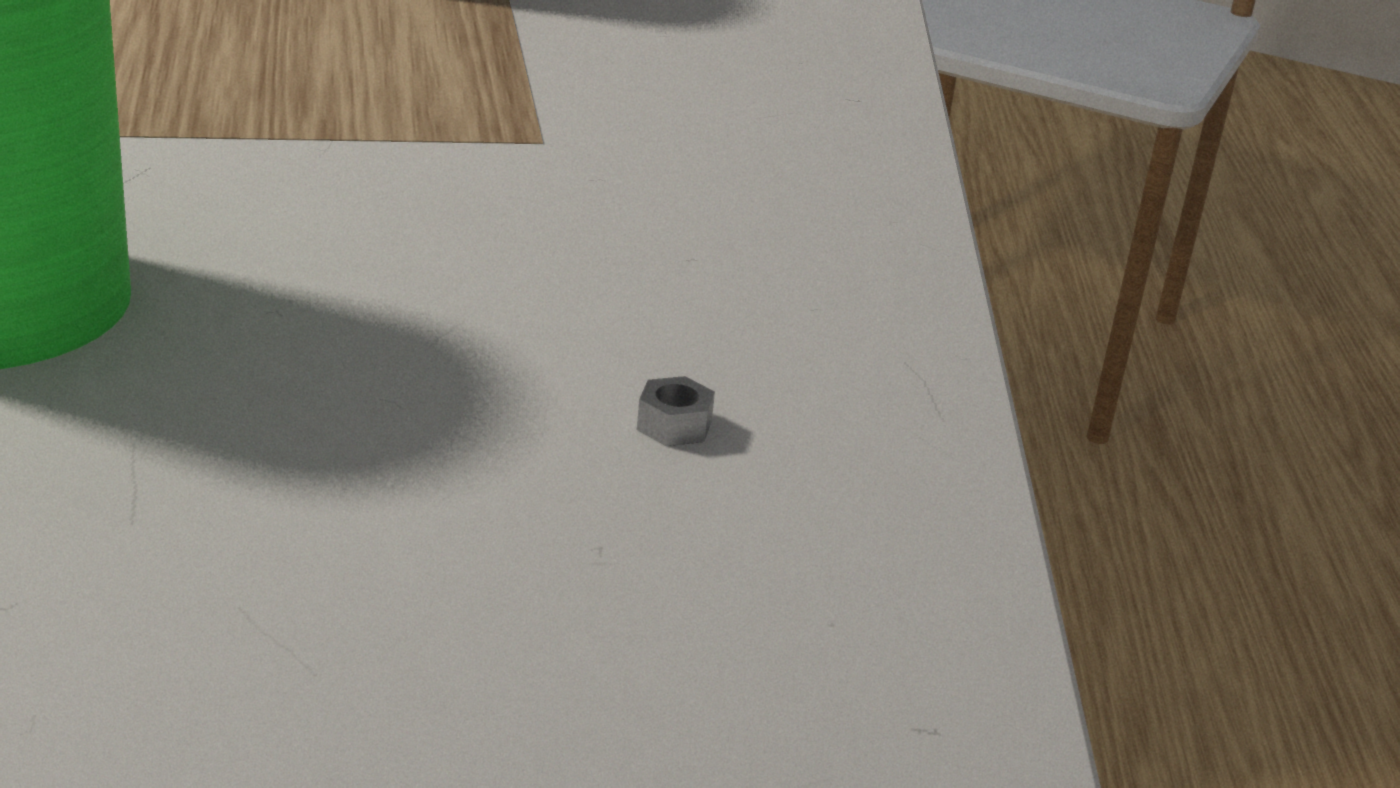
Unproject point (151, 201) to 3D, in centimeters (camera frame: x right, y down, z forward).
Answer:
(-18.0, -6.3, 61.4)

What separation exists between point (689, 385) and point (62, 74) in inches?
7.33

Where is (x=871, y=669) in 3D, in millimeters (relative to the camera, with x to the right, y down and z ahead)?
(40, 65, 438)

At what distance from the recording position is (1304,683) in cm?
199.5

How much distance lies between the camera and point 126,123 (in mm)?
663

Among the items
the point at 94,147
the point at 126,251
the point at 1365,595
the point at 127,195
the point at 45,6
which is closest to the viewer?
the point at 45,6

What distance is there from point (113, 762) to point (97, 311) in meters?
0.181

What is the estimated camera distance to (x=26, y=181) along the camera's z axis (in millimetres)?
495

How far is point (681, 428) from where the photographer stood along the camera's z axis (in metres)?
0.512

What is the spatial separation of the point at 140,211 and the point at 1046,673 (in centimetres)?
33.4

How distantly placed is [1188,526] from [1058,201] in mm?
916

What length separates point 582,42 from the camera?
2.544 feet

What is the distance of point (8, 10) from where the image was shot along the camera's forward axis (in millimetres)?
471

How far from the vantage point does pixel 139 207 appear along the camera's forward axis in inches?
23.98

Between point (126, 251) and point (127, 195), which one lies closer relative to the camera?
point (126, 251)

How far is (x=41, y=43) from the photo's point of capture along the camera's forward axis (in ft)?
1.580

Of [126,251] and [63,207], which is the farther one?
[126,251]
